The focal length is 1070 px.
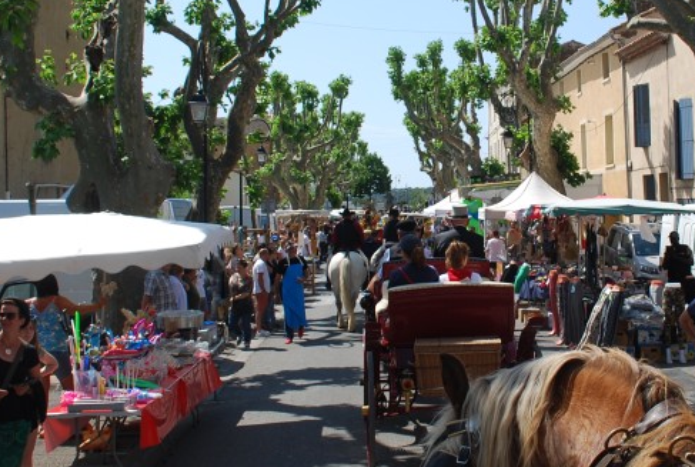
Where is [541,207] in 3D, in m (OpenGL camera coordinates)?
(3.55, 0.46, -19.26)

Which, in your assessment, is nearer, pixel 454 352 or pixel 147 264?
pixel 454 352

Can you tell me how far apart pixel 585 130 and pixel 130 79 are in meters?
29.3

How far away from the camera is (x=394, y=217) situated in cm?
2324

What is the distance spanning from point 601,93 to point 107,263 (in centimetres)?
3154

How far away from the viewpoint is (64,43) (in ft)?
110

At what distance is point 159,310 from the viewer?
14.0 meters

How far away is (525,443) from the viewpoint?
3205 mm

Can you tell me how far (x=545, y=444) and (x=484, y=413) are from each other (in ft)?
0.82

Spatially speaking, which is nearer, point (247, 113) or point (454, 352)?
point (454, 352)

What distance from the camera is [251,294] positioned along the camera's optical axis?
60.5 ft

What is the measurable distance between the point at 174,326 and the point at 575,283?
7.64 meters

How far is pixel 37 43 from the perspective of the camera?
30359mm

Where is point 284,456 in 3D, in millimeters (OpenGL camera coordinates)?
(-546, -2001, -9967)

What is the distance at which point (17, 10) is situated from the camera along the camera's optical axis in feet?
24.0

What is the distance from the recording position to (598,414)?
314cm

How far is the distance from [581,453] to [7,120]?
91.6 ft

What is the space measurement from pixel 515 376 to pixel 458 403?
52cm

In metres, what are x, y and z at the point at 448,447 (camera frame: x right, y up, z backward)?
(0.33, -0.68, -3.45)

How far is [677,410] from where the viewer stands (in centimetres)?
291

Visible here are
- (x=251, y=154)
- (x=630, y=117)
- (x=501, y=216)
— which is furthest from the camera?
(x=251, y=154)

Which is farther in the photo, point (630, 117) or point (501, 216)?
point (630, 117)

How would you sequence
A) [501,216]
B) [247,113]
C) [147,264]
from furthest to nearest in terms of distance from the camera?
[501,216] → [247,113] → [147,264]
